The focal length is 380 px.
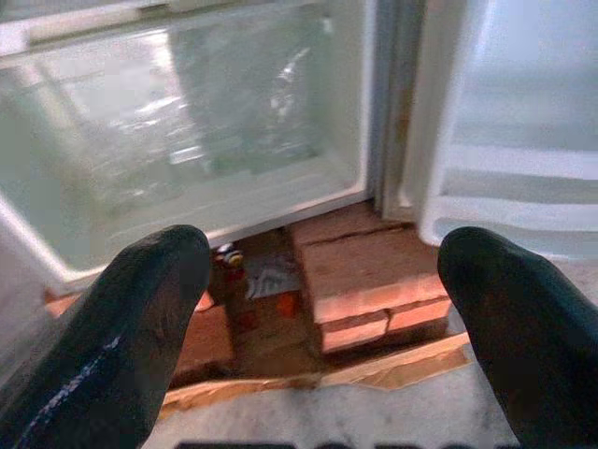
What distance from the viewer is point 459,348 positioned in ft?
1.85

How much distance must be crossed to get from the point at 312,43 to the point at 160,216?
286 mm

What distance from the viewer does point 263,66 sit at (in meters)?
0.46

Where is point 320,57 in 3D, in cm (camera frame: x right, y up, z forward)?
(2.3, 20.2, 46.7)

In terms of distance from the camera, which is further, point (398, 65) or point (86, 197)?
point (86, 197)

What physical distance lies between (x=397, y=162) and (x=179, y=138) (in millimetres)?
276

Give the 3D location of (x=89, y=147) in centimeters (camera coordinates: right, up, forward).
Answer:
(-26.6, 9.3, 47.5)

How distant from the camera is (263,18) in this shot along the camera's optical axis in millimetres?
414

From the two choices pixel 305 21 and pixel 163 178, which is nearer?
pixel 305 21

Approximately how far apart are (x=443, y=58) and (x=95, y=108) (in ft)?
1.26

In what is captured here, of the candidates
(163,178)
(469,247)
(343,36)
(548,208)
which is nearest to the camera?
(469,247)

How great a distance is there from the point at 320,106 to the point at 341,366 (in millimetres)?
361

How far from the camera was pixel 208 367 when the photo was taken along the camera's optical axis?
0.55 m

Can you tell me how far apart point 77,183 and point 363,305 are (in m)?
0.40

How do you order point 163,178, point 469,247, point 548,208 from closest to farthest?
1. point 469,247
2. point 548,208
3. point 163,178

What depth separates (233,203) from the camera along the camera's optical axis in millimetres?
503

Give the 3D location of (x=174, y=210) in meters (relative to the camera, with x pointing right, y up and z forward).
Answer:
(-0.168, 0.016, 0.500)

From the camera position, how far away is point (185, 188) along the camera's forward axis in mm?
523

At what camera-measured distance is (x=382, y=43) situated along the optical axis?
0.37 metres

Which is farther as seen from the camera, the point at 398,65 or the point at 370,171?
the point at 370,171

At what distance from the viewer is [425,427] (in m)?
0.53

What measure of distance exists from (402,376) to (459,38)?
465mm

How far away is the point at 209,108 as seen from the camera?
18.71 inches
